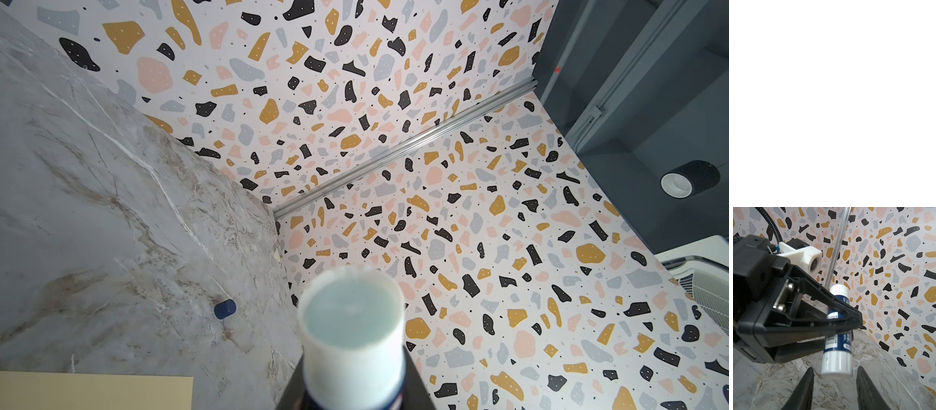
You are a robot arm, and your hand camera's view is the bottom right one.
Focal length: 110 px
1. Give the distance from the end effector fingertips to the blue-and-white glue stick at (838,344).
0.023 m.
